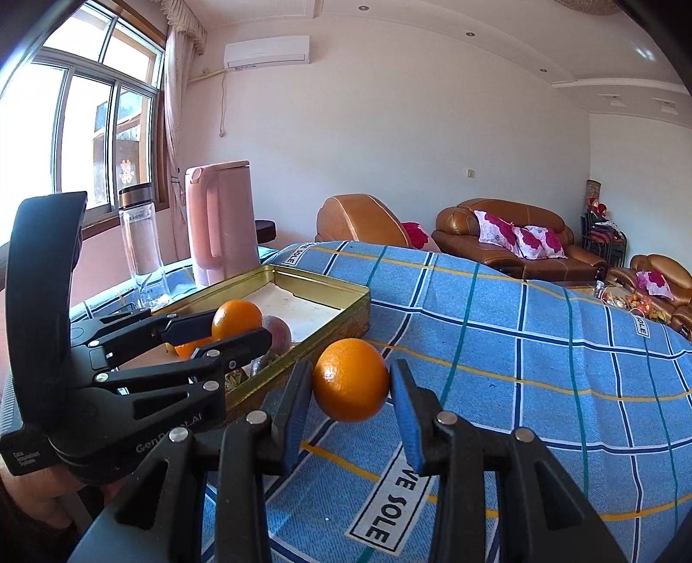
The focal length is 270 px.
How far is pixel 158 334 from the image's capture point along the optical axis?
14.0 cm

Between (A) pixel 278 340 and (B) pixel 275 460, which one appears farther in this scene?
(A) pixel 278 340

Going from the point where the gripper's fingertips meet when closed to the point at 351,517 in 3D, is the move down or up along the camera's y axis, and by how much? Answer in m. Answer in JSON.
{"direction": "down", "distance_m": 0.104}

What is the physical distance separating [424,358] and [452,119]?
9.491 feet

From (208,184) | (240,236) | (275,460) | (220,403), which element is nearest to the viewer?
(275,460)

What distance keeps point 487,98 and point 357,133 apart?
1.66 metres

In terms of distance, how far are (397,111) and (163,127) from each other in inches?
84.82

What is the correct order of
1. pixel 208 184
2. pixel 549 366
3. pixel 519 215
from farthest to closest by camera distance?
pixel 519 215, pixel 208 184, pixel 549 366

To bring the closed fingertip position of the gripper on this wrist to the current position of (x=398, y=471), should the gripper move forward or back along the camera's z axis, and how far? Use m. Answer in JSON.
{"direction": "forward", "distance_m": 0.031}

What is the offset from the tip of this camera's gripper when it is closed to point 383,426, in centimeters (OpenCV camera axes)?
(2.8, 7.0, 7.2)

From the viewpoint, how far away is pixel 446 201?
2551 millimetres

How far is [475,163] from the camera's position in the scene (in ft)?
7.89

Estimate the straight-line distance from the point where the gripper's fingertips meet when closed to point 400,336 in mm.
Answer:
208

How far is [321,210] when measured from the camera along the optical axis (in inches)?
76.27

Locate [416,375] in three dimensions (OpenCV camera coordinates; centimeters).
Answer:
(6.9, 7.9, 25.9)

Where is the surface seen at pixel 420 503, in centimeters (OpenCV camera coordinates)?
(4.8, 13.7, 13.4)

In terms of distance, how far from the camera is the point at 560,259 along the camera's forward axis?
2123mm

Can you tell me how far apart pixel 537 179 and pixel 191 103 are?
405.0cm

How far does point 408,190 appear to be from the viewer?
246.4 cm

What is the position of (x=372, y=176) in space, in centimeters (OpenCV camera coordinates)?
(22.3, -117.0, 236.1)

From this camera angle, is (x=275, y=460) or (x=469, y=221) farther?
(x=469, y=221)

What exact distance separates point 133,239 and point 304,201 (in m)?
2.23

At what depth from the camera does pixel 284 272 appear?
1.370 ft

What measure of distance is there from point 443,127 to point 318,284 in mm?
2723

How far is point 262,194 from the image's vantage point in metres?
2.29

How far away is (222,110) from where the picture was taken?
1.83m

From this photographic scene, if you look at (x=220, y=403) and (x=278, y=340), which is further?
(x=278, y=340)
